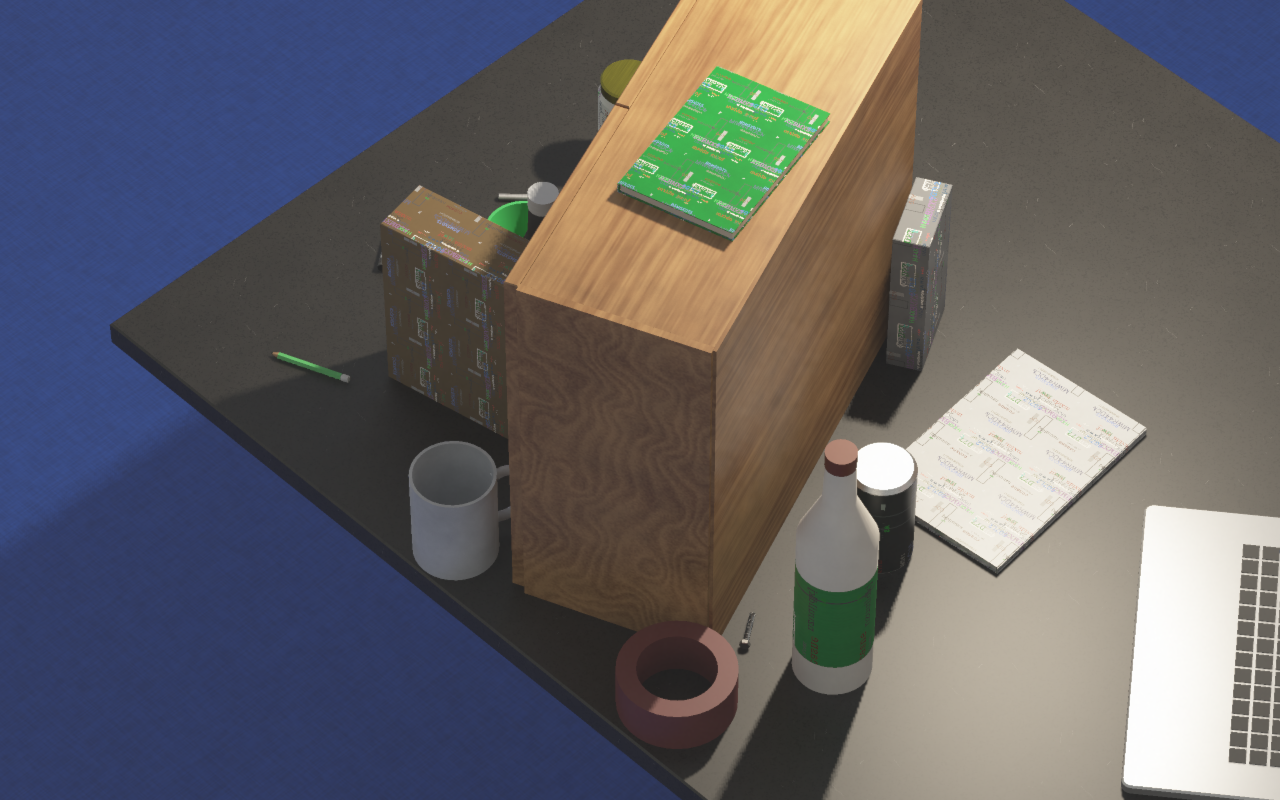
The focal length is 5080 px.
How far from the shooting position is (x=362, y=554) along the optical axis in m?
6.051

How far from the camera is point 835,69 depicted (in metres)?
4.686

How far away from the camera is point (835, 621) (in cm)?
465.4

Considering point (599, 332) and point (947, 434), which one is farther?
point (947, 434)

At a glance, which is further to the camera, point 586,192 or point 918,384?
point 918,384

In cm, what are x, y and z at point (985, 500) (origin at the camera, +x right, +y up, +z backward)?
(33.2, -9.7, -488.0)

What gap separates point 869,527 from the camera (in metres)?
4.600

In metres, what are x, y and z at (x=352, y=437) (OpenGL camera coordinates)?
(-0.280, -0.037, -4.947)

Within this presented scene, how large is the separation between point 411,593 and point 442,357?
3.695ft

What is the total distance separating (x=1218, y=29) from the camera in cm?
664.5

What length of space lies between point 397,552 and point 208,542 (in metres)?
1.246

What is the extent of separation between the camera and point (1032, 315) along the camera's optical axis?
505.3 centimetres

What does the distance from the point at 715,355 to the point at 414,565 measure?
514 mm

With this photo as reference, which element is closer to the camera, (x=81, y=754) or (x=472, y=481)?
(x=472, y=481)

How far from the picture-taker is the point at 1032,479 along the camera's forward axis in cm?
489.8

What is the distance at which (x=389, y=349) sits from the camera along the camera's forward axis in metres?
4.967

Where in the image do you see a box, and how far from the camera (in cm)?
[448, 304], 485.5 cm

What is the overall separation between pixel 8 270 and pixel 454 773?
38.59 inches
